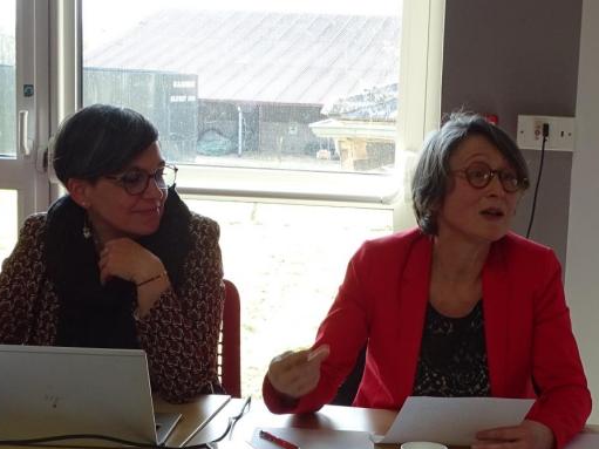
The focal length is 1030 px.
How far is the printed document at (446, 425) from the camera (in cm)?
170.3
